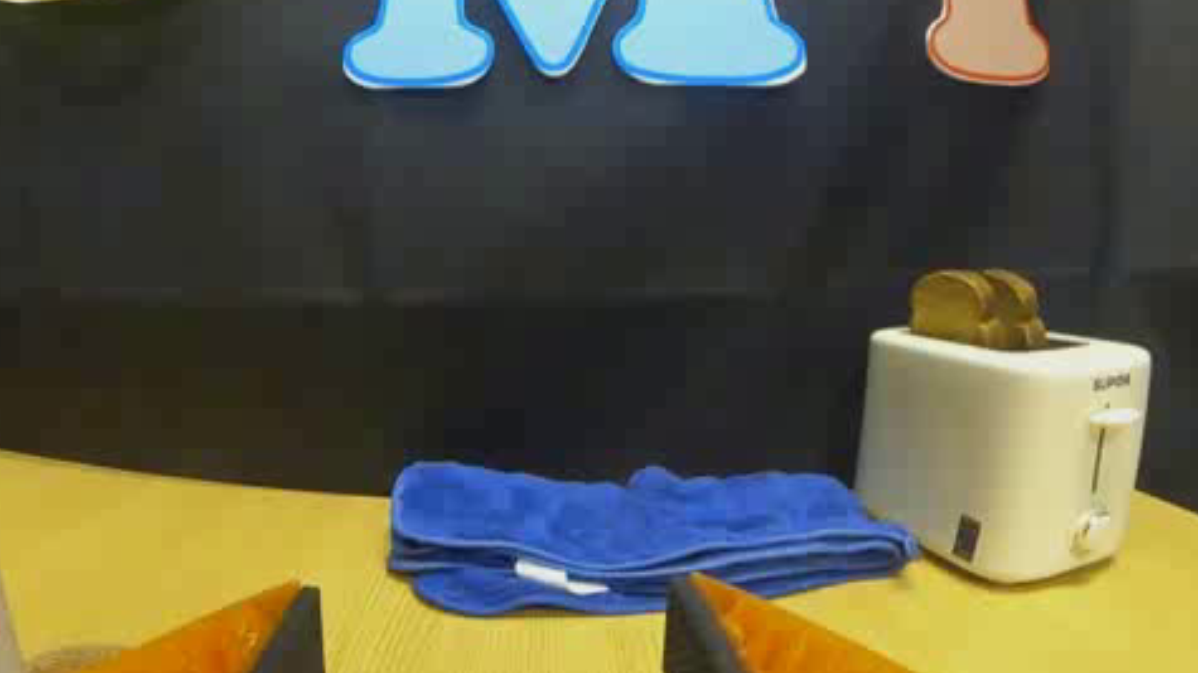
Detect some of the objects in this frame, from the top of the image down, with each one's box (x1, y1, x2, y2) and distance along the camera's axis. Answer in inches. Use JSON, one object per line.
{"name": "white toaster", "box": [855, 328, 1153, 580], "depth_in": 15.6}
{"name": "blue towel", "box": [388, 461, 916, 615], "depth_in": 18.6}

